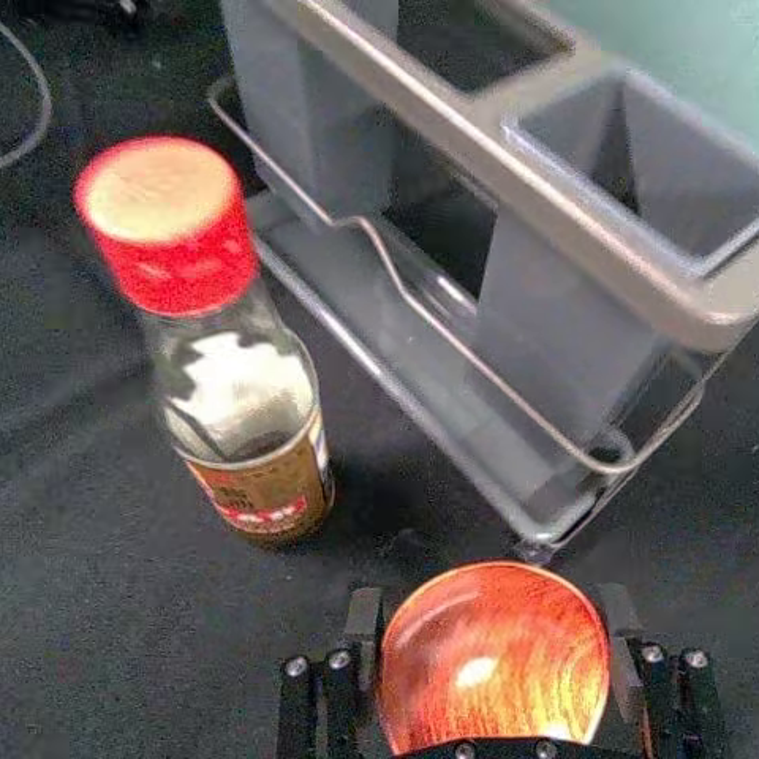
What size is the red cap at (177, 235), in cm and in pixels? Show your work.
Real span ≈ 3.8 cm
Edge pixels: (131, 142), (214, 309)
Span in pixels = √((214 − 131)² + (309 − 142)²) = 186 px
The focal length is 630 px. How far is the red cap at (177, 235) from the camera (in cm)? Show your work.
Depth = focal length × real span ÷ span in pixels = 630 × 3.8 ÷ 186 = 12.9 cm
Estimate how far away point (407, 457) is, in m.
0.282
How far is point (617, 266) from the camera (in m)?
0.143
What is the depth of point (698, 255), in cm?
18.7
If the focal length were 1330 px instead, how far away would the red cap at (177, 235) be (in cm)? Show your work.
Depth = focal length × real span ÷ span in pixels = 1330 × 3.8 ÷ 186 = 27.2 cm
